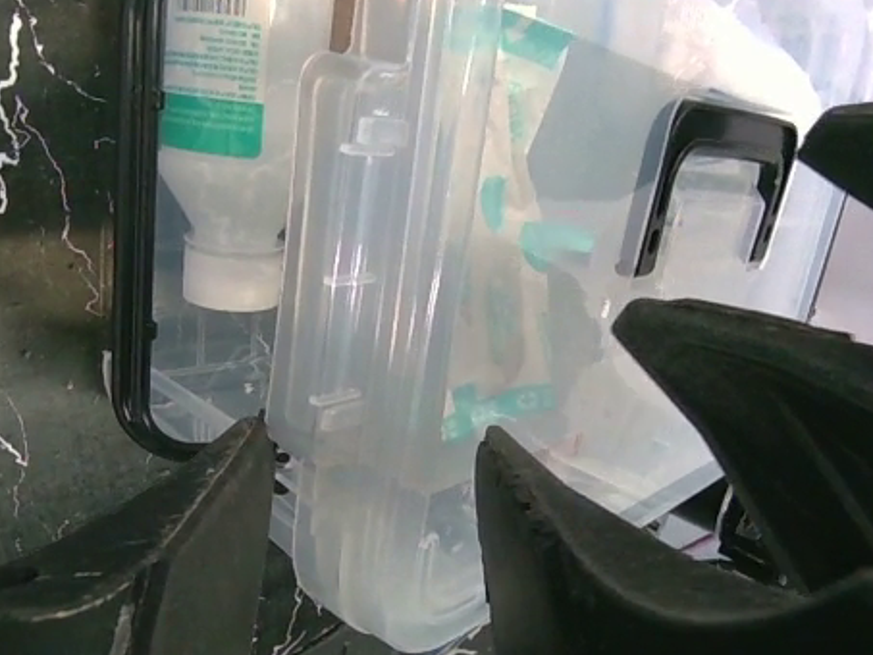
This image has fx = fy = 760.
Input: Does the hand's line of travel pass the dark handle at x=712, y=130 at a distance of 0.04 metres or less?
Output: no
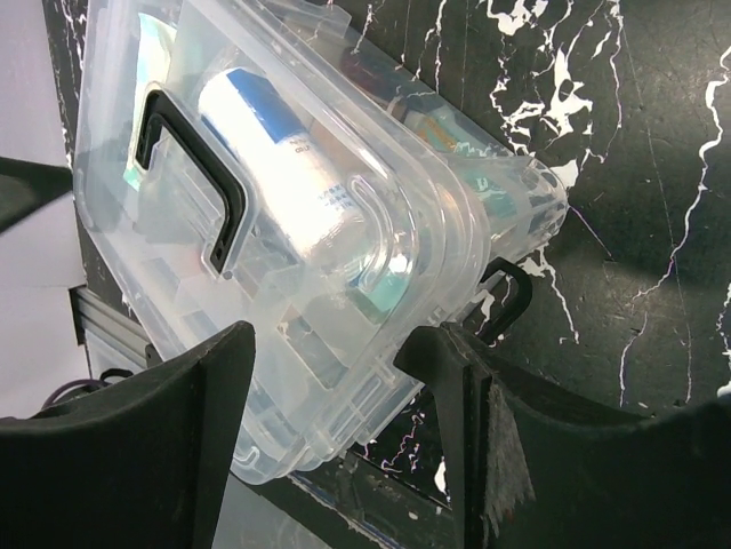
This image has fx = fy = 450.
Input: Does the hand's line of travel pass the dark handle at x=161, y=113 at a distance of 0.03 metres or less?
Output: no
